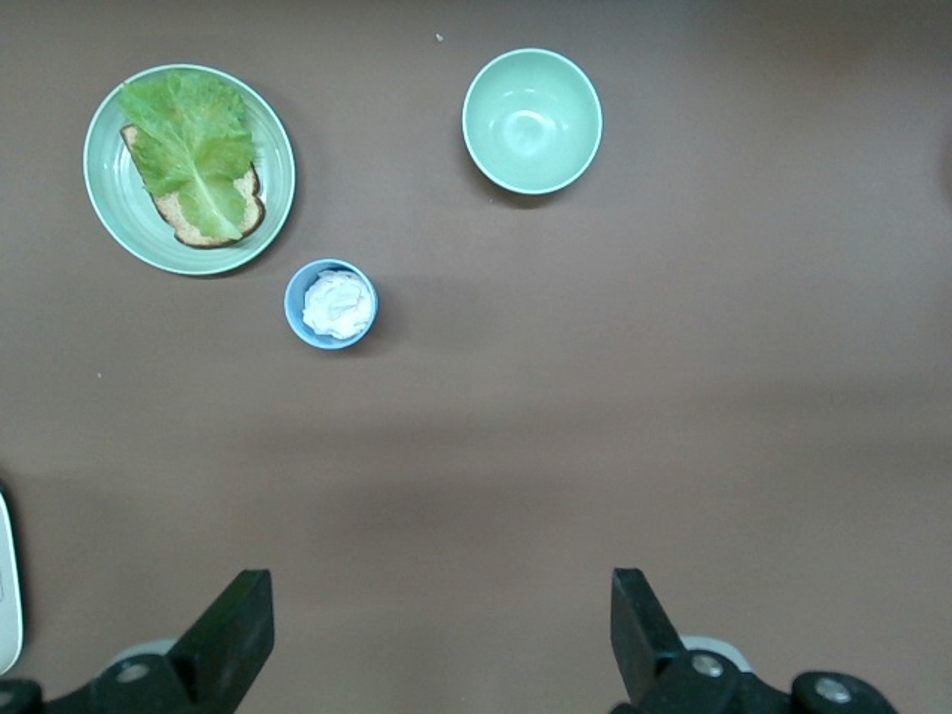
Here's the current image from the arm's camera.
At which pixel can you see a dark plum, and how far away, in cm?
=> I can't spot any dark plum.
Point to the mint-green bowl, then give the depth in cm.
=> <531, 121>, 58.6 cm
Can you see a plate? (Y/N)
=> Y
